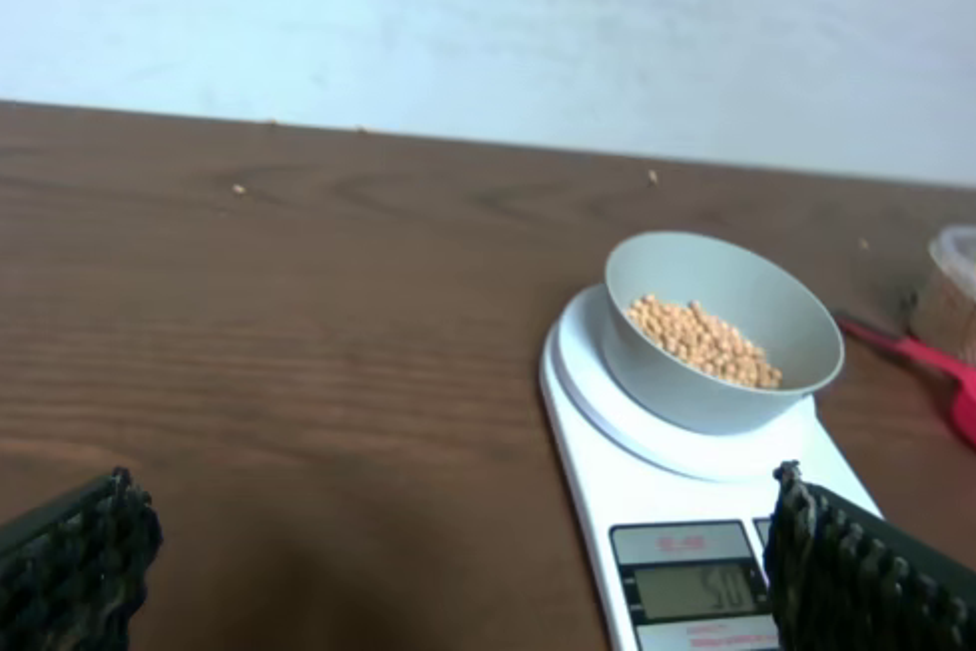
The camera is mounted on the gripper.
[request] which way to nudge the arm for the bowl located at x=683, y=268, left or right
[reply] Confirmed: right.
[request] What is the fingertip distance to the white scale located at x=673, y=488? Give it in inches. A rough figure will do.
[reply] Approximately 9 in.
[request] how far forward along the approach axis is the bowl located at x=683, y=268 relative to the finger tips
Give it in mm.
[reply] 268 mm ahead.
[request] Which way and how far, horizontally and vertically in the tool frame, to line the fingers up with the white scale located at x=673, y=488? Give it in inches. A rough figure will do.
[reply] Move the gripper 4 in to the right and 6 in down.
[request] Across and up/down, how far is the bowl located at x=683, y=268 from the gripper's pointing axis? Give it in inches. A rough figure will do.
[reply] To center the bowl located at x=683, y=268 on the tool axis, the gripper moves 5 in to the right and 3 in down.
